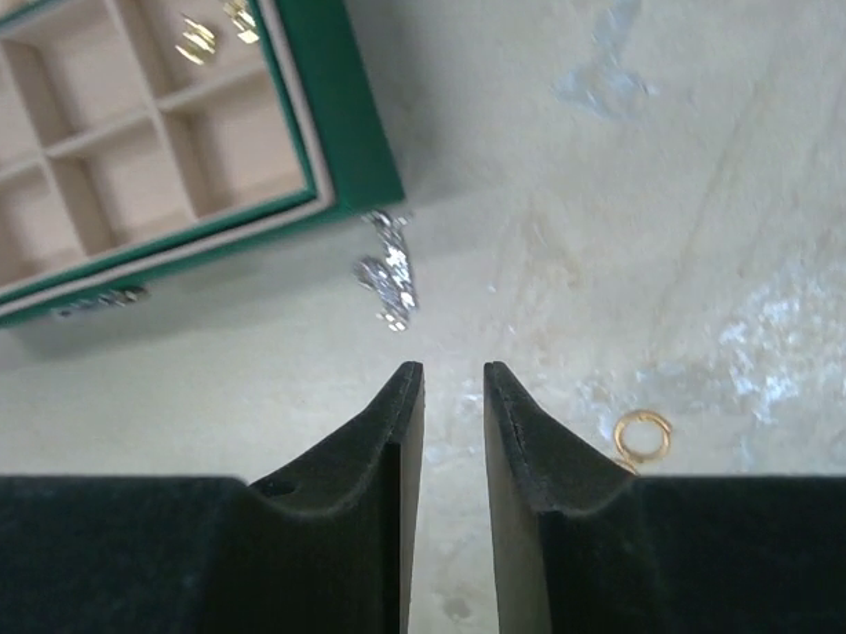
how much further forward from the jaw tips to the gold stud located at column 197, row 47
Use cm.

~11.5 cm

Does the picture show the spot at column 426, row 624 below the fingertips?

yes

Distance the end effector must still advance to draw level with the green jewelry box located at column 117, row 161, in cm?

~10.0 cm

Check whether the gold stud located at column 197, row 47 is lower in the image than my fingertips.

no

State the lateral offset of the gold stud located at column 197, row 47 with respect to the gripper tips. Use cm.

8.7 cm left

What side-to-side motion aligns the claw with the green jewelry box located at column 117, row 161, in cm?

12.5 cm left

